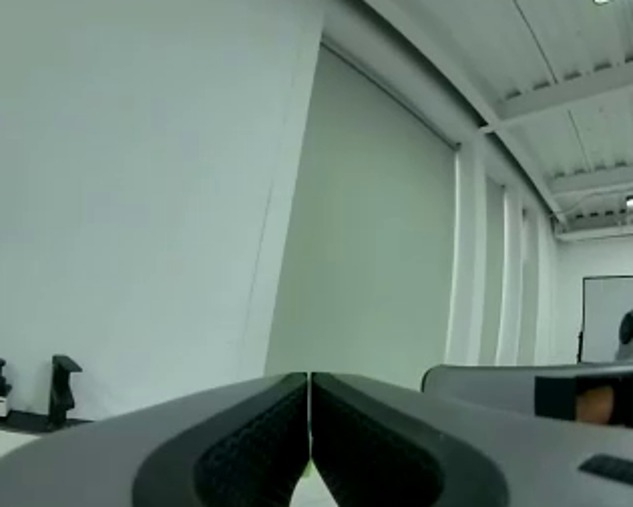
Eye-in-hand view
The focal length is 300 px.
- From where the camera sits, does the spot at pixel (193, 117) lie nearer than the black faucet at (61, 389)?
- no
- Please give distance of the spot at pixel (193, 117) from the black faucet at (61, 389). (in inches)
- Going straight from the spot at pixel (193, 117) to the black faucet at (61, 389) covers 32.6 in.
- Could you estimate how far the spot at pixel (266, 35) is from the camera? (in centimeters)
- The distance from the camera to the spot at pixel (266, 35) is 100.1 cm.
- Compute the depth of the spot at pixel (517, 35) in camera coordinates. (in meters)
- The distance between the lens and the spot at pixel (517, 35) is 1.383 m.
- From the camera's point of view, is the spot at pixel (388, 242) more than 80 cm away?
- yes
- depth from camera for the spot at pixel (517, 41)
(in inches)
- Relative to the camera, the spot at pixel (517, 41) sits at a depth of 56.1 in.
